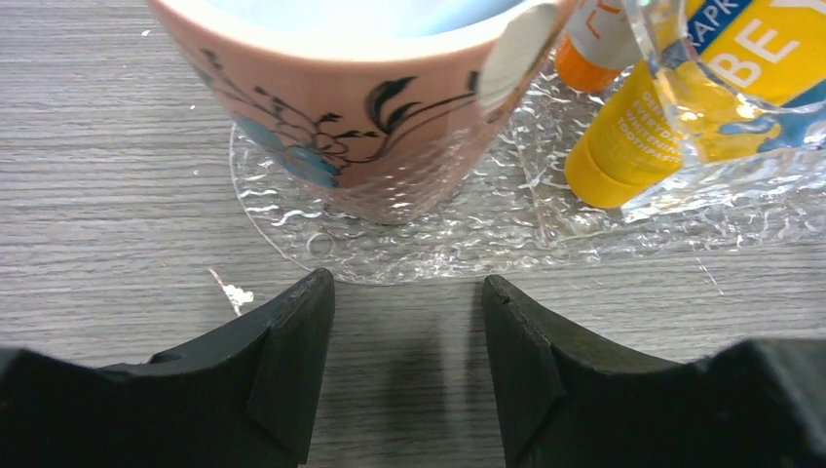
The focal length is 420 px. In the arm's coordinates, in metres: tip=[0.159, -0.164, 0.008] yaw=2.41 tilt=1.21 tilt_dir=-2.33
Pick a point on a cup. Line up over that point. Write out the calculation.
Cup: pixel (371, 88)
Spot straight below the gripper: (405, 289)
Offset right in the picture ≈ -0.009 m
Offset up in the picture ≈ 0.009 m
Picture right, in the arm's axes = (cos(yaw), sin(yaw)) = (cos(2.41), sin(2.41)) = (-0.744, 0.668)
Picture up, in the arm's axes = (-sin(yaw), cos(yaw)) = (-0.668, -0.744)
Move = offset right × picture right + offset up × picture up = -0.009 × (-0.744, 0.668) + 0.009 × (-0.668, -0.744) = (0.001, -0.013) m
New position = tip + move = (0.159, -0.164) + (0.001, -0.013) = (0.160, -0.177) m
Distance to move = √(0.001² + (-0.013)²) = 0.013 m
Lined up to begin with (within 0.02 m)? 0.013 < 0.02, so yes
